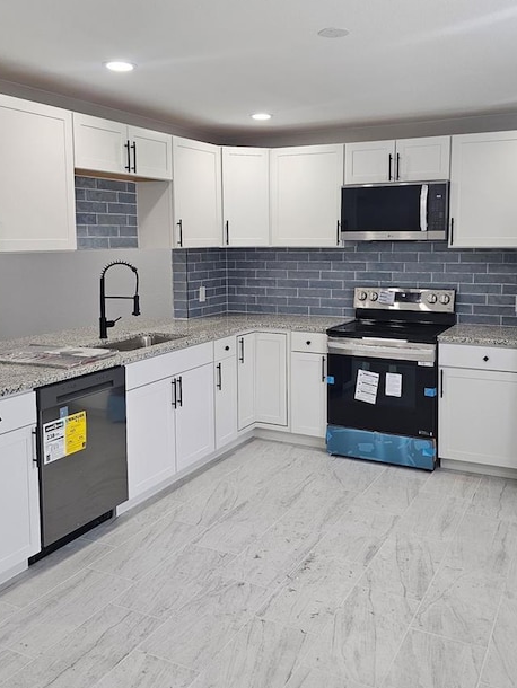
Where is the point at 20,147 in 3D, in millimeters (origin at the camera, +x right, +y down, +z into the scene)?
(-1171, -973, 3126)

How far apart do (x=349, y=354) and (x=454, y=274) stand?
3.26ft

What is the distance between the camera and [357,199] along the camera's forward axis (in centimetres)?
443

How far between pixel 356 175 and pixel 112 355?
7.32ft

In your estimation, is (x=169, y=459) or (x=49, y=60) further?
(x=169, y=459)

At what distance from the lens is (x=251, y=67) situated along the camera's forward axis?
3.06m

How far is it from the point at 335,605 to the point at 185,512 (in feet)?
3.78

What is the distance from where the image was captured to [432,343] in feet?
13.3

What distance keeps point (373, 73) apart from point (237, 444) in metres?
2.68

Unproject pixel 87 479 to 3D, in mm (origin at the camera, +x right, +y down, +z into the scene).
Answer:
(-835, 662, 3179)

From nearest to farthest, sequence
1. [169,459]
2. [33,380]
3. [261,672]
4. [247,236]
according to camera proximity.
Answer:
[261,672] → [33,380] → [169,459] → [247,236]

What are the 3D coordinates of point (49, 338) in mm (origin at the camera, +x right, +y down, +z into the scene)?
(-1233, -34, 3793)

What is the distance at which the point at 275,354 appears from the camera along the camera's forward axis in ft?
15.1

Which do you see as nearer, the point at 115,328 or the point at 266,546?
the point at 266,546

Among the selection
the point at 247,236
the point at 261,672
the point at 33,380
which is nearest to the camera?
the point at 261,672

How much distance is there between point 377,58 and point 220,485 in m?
2.55

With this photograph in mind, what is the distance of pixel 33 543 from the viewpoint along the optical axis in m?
2.91

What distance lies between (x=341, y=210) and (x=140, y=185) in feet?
4.65

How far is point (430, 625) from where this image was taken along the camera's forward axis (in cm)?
252

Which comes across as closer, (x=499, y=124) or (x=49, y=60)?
(x=49, y=60)

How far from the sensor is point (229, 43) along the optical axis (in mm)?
2700

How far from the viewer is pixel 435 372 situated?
4053mm

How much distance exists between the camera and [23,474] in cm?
281
